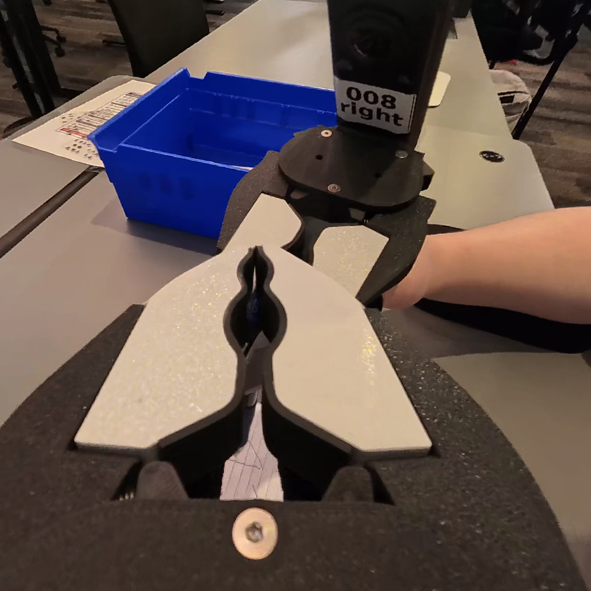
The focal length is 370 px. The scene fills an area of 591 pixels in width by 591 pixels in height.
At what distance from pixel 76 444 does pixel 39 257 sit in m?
0.38

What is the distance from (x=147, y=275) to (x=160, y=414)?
12.52 inches

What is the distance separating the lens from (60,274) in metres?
0.34

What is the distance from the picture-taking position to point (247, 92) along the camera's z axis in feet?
1.52

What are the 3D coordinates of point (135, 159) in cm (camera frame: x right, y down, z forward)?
(-15.3, -13.0, 33.0)

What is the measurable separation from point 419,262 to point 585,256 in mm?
147

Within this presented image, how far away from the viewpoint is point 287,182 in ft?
0.60

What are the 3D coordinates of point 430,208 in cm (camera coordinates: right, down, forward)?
(5.9, -4.1, 17.6)

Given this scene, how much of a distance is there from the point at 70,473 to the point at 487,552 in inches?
2.44

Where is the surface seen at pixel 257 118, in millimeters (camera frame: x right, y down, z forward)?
(-56, -240, 484)

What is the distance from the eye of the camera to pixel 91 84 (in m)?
2.28

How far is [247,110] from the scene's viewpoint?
0.48 metres

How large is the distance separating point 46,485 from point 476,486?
0.07m

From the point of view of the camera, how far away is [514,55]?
6.025ft

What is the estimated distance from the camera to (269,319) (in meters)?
0.10

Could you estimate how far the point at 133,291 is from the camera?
1.122 feet

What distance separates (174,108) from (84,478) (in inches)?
19.38

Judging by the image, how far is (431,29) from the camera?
0.430ft
